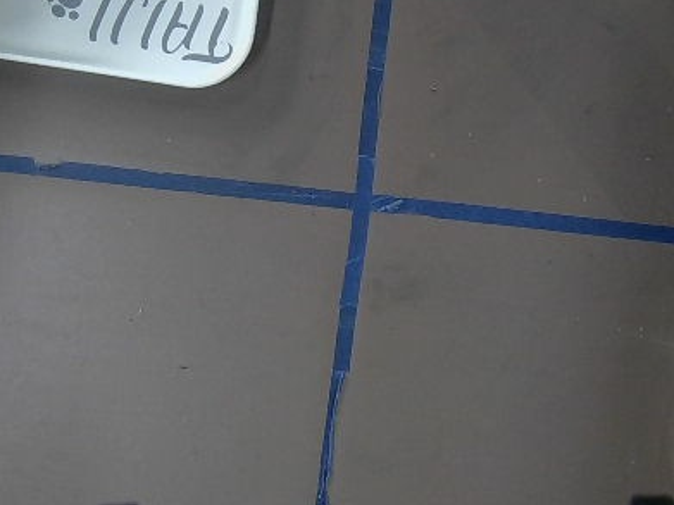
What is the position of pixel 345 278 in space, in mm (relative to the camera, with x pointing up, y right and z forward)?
(-15, 5, 471)

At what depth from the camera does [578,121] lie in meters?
0.463

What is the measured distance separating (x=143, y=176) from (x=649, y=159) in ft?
0.958

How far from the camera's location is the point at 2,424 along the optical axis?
47.4 cm

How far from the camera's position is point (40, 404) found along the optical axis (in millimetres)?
473

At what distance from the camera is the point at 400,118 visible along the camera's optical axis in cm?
45.9

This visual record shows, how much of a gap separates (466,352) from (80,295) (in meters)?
0.229

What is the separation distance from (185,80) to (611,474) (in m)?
0.344

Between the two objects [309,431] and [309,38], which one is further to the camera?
[309,431]

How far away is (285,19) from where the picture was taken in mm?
450

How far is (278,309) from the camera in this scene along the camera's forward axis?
1.549 feet

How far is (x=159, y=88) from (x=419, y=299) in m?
0.193

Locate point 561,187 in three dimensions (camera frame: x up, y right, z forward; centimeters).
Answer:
(3.8, 13.0, 46.7)

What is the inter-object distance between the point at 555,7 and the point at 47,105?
294 mm

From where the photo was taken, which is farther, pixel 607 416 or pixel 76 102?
pixel 607 416

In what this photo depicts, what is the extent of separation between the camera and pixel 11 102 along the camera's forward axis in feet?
1.476

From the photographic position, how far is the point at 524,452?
1.603 ft

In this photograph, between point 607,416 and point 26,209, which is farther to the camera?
point 607,416

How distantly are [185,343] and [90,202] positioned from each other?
0.099 metres

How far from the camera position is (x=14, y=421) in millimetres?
474

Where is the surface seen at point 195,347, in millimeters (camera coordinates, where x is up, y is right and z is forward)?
(-56, -83, 473)
